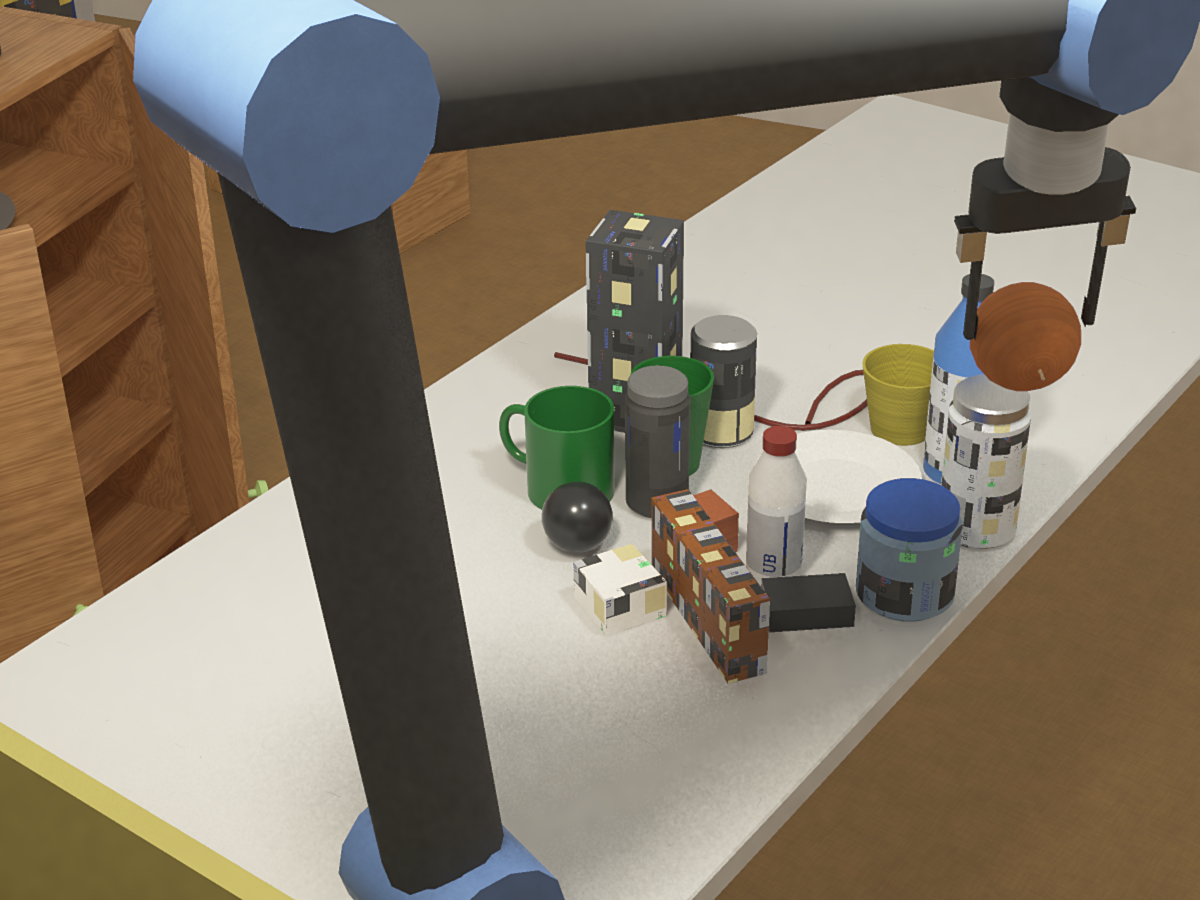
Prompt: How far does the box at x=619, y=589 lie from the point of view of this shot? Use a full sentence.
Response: The depth of the box at x=619, y=589 is 1.69 meters.

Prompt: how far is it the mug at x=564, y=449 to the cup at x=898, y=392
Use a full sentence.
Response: Between the mug at x=564, y=449 and the cup at x=898, y=392, the distance is 0.35 meters.

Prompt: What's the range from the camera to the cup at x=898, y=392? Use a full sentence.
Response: As far as I can tell, the cup at x=898, y=392 is 1.90 meters from the camera.

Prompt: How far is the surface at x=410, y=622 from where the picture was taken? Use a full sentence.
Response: The surface at x=410, y=622 appears at a camera distance of 1.13 meters.

